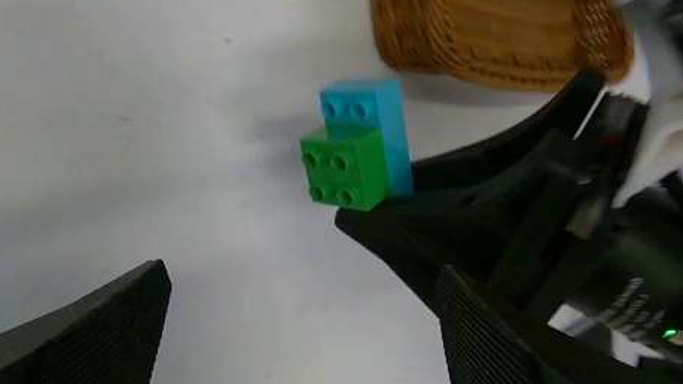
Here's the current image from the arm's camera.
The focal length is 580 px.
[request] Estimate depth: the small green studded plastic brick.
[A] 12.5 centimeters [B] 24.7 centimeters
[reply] [B] 24.7 centimeters
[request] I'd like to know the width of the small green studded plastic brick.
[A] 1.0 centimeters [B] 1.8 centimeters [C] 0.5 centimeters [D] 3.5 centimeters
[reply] [D] 3.5 centimeters
